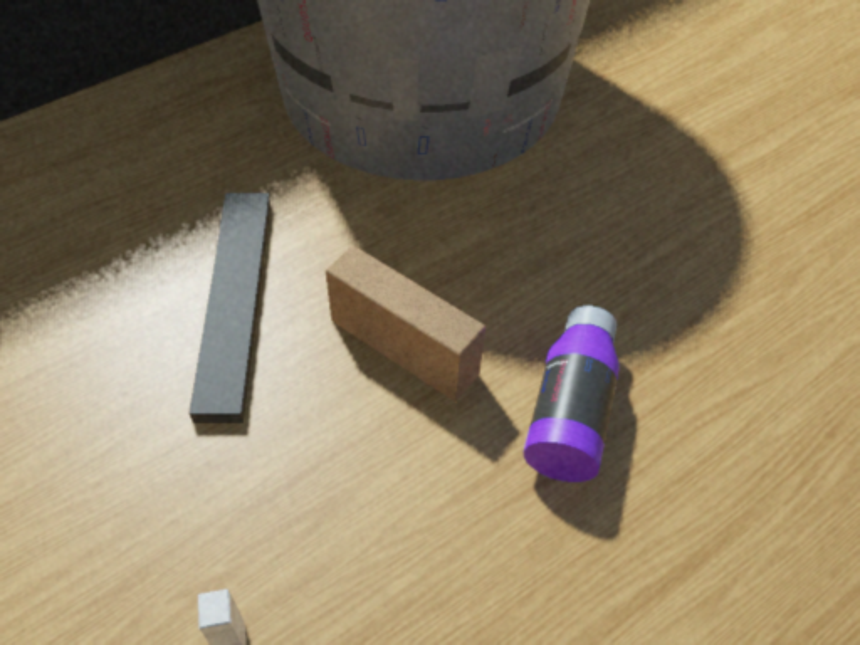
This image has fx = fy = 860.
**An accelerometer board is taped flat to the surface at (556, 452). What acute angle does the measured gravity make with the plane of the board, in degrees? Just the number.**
0

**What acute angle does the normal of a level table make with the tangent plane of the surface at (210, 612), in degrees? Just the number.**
90

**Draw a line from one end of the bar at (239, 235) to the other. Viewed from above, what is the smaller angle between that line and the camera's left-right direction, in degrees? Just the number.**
89

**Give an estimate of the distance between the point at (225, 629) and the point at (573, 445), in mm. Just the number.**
198

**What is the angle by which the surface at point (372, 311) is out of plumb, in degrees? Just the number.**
1

